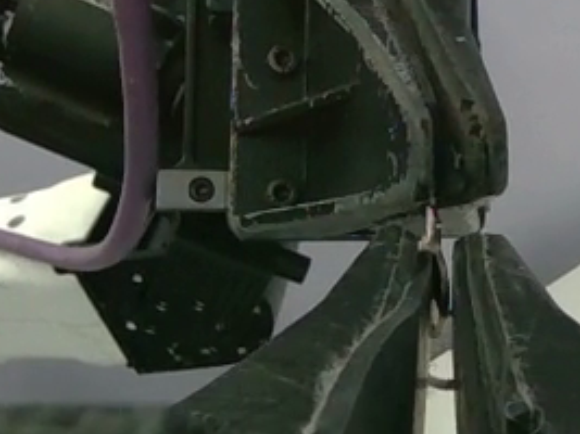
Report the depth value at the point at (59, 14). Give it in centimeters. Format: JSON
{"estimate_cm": 28.9}

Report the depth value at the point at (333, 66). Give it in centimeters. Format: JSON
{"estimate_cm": 19.9}

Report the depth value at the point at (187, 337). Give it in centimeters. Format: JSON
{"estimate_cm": 35.4}

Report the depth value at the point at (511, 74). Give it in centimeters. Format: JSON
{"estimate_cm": 69.4}

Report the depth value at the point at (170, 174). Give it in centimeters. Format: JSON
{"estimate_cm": 22.3}

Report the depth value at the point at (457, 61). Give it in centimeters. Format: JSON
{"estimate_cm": 15.8}

